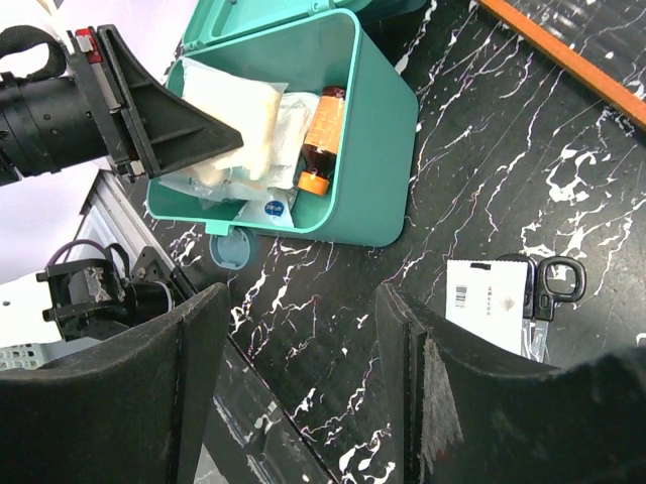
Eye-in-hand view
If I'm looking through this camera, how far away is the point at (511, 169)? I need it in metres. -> 0.311 m
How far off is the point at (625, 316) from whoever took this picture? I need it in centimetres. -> 26.0 cm
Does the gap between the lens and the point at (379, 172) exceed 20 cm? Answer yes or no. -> yes
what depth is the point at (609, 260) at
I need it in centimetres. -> 26.8 cm
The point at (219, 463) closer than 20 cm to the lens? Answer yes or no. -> no
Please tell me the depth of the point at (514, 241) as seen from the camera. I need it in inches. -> 12.0 in
